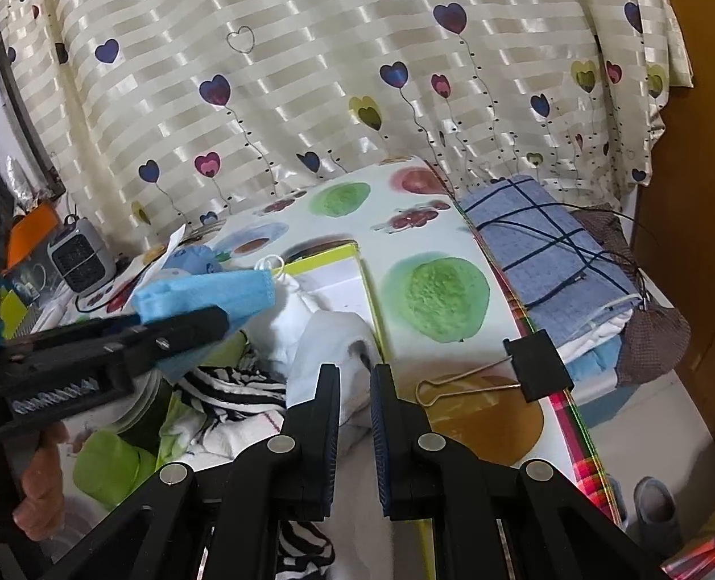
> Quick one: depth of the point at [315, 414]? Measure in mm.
approximately 91 millimetres
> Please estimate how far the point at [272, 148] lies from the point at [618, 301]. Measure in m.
approximately 0.656 metres
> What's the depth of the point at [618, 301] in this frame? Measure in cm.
approximately 41.0 centimetres
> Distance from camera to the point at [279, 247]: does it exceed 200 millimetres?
yes
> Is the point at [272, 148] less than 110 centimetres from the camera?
yes
